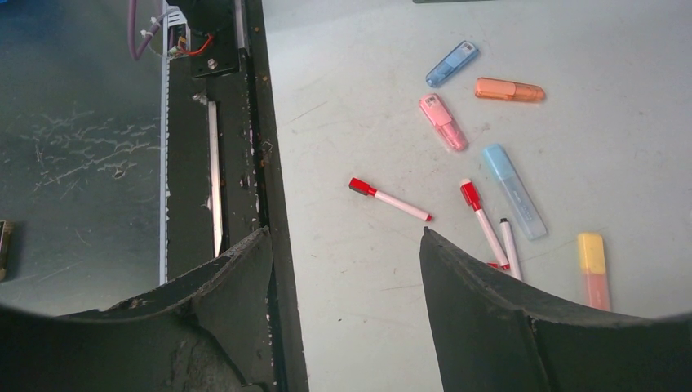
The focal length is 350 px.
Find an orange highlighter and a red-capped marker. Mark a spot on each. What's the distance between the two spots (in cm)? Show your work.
Orange highlighter: at (494, 89), depth: about 44.8 cm
Red-capped marker: at (469, 192), depth: about 40.7 cm
Gap across the image: about 14.0 cm
Depth gap = 44.8 - 40.7 = 4.1 cm
Total distance = sqrt(gap across the image^2 + depth gap^2) = sqrt(14.0^2 + 4.1^2) = 14.6 cm
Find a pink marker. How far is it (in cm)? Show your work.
Position in the image: (359, 185)
Edges: (350, 182), (430, 221)
Size in the image = sqrt((430 - 350)^2 + (221 - 182)^2) = 89 px
True size: about 10.4 cm
Distance = focal length * true size / size in the image = 350 * 10.4 / 89 = 40.9 cm
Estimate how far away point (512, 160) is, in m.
0.428
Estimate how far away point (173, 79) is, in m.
0.516
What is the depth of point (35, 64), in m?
0.556
